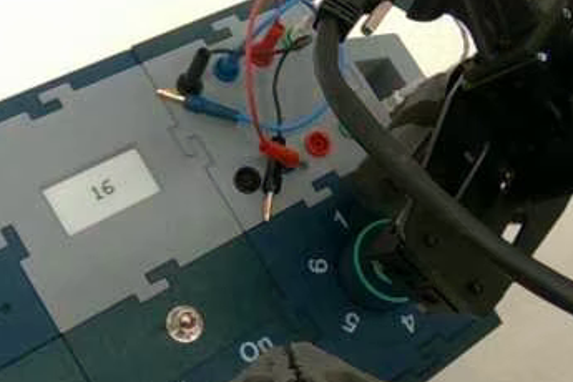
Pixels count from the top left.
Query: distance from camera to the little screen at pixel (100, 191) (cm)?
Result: 33.8cm
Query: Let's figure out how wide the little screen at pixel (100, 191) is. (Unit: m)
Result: 0.026m
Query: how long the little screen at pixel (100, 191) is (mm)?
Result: 49mm
